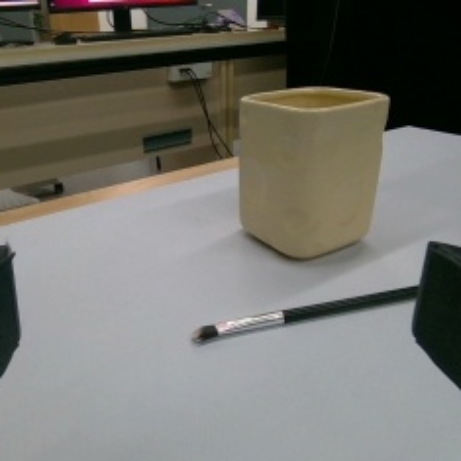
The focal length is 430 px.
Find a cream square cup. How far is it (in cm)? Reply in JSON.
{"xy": [310, 128], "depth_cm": 26.2}
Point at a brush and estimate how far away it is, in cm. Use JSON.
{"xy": [208, 332], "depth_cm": 24.0}
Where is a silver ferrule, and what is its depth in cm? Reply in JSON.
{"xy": [269, 318], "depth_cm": 24.9}
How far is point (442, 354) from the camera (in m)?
0.086
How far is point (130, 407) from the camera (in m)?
0.201
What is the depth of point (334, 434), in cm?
18.1
